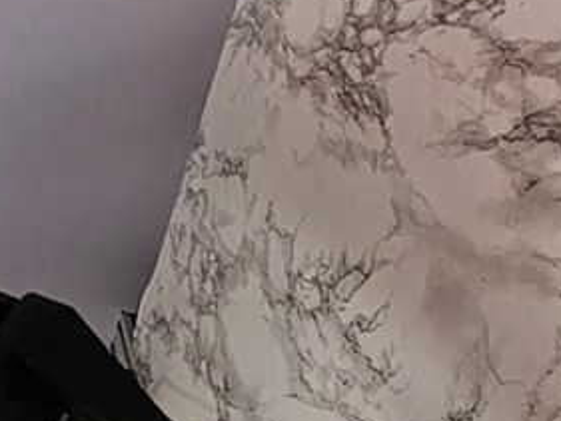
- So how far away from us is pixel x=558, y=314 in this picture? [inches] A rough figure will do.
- About 8 in.
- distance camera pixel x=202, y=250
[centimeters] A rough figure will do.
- About 56 cm.
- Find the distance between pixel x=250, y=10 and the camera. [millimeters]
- About 605 mm.
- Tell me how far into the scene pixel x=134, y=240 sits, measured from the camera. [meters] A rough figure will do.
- About 0.76 m.
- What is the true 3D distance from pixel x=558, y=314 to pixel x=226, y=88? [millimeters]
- About 452 mm.
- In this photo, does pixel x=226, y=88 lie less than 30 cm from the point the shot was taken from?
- No.
